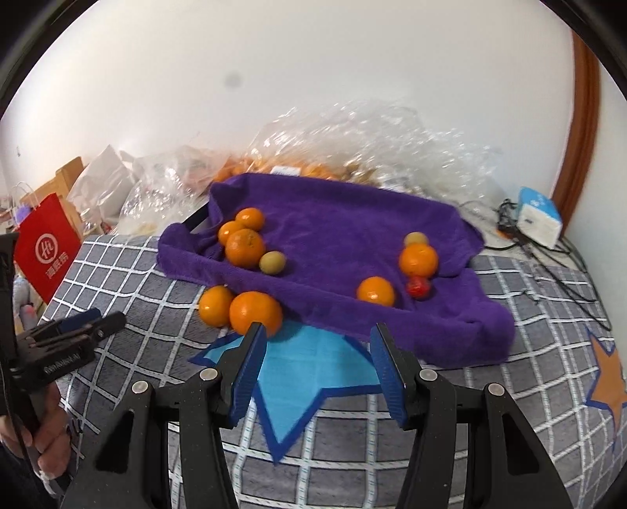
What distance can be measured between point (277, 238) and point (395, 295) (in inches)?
5.86

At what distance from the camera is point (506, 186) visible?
39.7 cm

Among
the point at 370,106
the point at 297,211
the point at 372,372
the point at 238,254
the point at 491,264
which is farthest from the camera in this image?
the point at 370,106

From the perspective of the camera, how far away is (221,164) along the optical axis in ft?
1.219

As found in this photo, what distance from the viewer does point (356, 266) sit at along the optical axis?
0.247 metres

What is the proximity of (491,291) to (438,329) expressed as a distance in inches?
4.94

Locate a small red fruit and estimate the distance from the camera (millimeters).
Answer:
[418, 287], 205 millimeters

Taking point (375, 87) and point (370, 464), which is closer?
point (370, 464)

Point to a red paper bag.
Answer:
(47,247)

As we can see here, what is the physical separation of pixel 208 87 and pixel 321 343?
52.7cm

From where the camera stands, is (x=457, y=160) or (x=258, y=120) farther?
(x=258, y=120)

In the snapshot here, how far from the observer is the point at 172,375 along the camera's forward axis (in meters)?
0.158

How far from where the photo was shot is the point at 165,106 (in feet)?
1.281

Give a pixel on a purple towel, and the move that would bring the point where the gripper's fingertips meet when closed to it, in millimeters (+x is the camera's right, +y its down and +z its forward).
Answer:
[333,251], offset (16, -53, 136)

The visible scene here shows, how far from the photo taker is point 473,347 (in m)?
0.157

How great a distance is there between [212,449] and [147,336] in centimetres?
20.0

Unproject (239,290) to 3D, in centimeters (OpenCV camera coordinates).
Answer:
(-6.9, 2.1, 20.3)

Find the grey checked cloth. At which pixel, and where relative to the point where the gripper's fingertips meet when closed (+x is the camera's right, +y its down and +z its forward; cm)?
(149, 282), offset (-19.6, -1.8, 10.1)

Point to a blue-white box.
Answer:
(539,217)

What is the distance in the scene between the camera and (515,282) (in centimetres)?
22.2

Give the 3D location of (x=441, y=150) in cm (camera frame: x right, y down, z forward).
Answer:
(20.4, -19.1, 32.9)

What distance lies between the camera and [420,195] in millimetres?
326
